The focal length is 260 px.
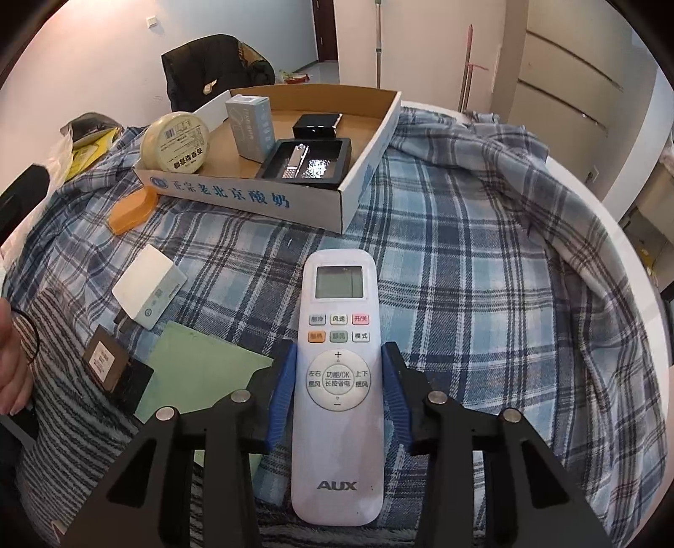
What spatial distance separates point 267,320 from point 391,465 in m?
0.10

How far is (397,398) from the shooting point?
0.275ft

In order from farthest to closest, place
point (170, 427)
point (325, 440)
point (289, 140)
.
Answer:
point (289, 140)
point (325, 440)
point (170, 427)

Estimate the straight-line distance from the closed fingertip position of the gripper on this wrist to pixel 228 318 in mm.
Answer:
69

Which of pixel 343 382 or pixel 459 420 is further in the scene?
pixel 343 382

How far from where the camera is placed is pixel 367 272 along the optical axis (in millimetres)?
137

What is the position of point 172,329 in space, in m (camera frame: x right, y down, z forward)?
(-0.105, 0.031, 0.140)

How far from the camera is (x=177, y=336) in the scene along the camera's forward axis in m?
0.14

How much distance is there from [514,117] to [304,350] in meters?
1.24

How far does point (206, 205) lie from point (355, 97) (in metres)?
0.20

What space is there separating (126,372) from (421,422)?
15.5 cm

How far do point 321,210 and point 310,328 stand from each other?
75 mm

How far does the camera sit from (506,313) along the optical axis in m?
0.13

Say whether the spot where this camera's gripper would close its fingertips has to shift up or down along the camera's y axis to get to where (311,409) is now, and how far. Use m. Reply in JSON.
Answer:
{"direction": "down", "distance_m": 0.019}

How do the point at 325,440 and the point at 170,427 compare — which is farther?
the point at 325,440

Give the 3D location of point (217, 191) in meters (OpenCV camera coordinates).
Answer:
(-0.090, -0.068, 0.174)

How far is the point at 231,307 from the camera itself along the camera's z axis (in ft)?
0.49

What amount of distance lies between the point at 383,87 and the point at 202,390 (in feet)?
5.52

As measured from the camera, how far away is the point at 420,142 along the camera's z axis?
218 mm

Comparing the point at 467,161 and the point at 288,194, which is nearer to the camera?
the point at 288,194

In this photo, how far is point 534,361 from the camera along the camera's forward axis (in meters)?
0.12

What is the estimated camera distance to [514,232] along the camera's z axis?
16.3 cm

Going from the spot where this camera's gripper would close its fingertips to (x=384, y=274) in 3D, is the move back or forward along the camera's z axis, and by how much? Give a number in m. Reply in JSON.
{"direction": "forward", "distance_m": 0.026}

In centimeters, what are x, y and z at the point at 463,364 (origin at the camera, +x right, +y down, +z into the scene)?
(6.9, 4.5, 12.3)

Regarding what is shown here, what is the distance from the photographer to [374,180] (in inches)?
7.96

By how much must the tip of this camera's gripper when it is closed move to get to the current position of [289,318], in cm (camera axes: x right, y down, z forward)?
(-2.7, -1.6, 1.5)

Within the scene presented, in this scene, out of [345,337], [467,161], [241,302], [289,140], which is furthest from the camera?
[289,140]
